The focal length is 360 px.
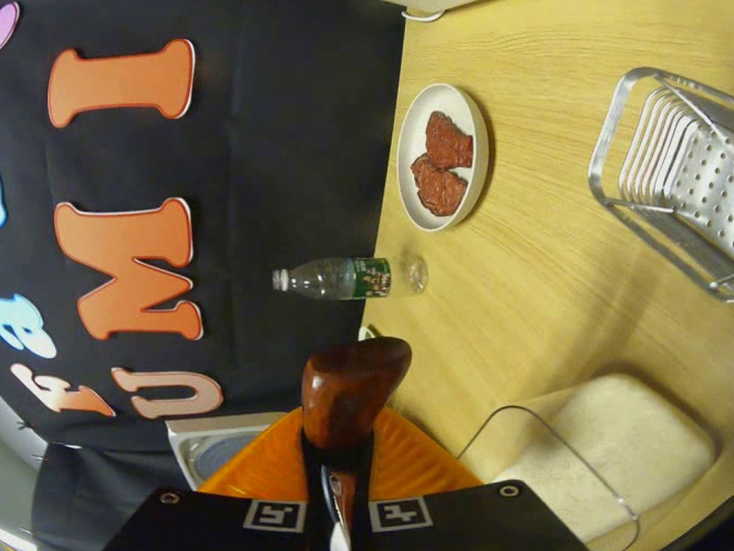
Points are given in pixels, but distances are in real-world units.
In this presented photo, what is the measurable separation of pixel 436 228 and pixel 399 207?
18.5cm

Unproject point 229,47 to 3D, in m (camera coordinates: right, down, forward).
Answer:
(-0.219, -0.424, 0.436)

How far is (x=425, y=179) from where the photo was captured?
0.481 metres

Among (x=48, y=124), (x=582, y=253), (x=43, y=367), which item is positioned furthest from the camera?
(x=43, y=367)

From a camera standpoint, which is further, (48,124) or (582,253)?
(48,124)

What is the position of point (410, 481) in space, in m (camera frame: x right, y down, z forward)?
(0.014, 0.068, 0.086)

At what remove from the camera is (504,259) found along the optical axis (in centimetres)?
37.7

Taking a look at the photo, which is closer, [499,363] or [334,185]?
[499,363]

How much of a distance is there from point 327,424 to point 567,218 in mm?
284

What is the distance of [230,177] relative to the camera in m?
0.565

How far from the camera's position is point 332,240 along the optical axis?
0.695 metres

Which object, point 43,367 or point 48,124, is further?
point 43,367

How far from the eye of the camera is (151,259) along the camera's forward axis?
59.5 cm

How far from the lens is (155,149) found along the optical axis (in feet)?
1.611

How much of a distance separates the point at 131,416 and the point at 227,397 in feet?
1.094

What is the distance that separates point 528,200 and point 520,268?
3.20 inches

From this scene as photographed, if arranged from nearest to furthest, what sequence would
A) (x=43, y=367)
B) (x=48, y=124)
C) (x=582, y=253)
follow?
(x=582, y=253) → (x=48, y=124) → (x=43, y=367)

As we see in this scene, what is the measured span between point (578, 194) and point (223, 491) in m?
0.324

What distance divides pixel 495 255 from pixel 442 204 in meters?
0.112

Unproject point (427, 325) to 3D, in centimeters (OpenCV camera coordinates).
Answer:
(9.9, 9.2, 56.3)

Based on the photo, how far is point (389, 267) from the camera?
0.483 metres

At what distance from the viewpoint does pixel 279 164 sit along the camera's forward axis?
58.0 centimetres

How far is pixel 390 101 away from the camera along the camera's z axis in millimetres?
573
